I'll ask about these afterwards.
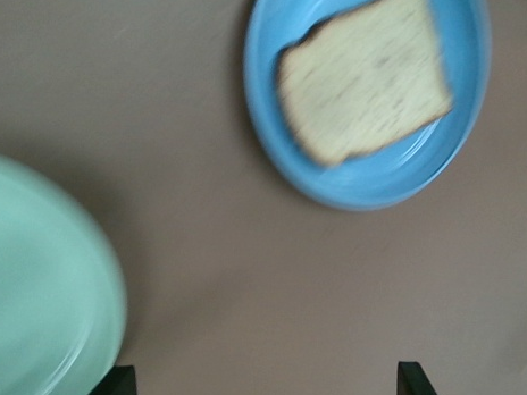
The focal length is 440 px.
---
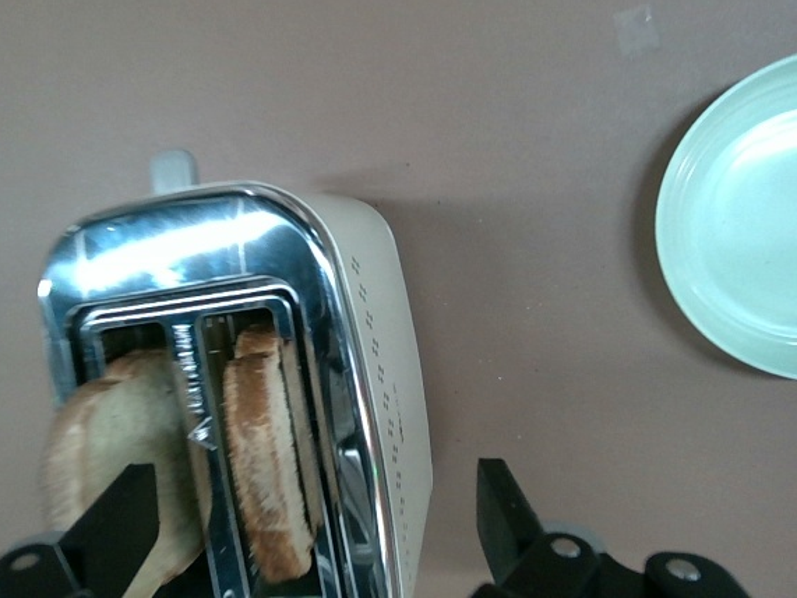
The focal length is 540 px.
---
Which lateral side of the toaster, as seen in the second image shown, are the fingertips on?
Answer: Right
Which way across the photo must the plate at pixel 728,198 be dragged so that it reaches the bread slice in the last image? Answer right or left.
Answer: Left
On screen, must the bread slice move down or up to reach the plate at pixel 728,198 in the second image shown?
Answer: Up
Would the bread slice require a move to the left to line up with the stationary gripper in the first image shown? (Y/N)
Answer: Y
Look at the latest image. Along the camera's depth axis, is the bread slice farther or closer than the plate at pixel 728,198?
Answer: Closer
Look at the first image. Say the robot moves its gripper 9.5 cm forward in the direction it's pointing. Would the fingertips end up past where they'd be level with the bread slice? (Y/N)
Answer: N
